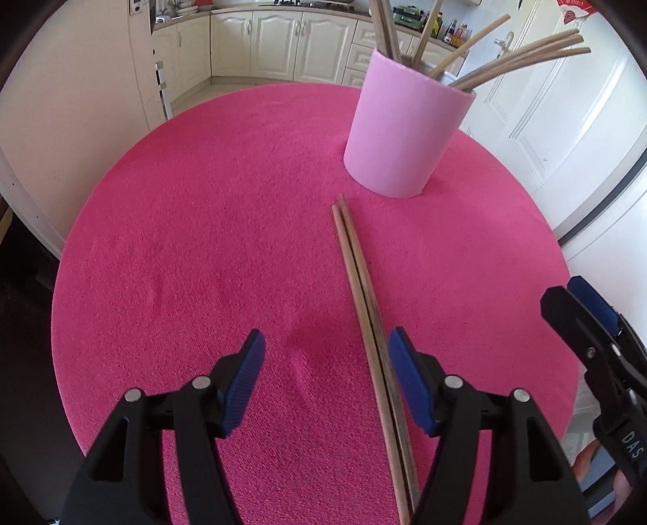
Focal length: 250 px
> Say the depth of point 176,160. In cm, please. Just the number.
18.6
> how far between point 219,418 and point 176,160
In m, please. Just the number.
0.221
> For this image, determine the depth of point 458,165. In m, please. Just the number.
0.257
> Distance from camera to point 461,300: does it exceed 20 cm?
no
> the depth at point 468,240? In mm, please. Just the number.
197
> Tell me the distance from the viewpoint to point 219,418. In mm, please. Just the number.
63
